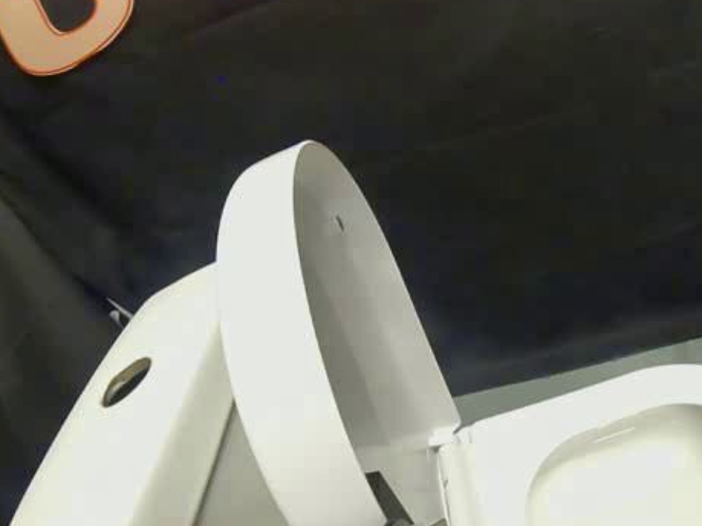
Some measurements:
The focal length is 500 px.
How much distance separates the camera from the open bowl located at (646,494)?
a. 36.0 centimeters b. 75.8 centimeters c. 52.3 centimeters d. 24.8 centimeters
c

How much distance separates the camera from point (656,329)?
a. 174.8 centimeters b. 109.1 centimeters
b

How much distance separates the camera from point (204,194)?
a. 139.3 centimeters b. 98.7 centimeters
b

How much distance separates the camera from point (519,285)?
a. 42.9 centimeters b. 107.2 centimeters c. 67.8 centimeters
b

